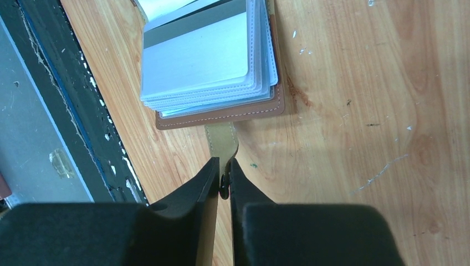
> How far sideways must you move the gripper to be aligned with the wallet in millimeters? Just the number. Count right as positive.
-6
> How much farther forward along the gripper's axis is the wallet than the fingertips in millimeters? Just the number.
32
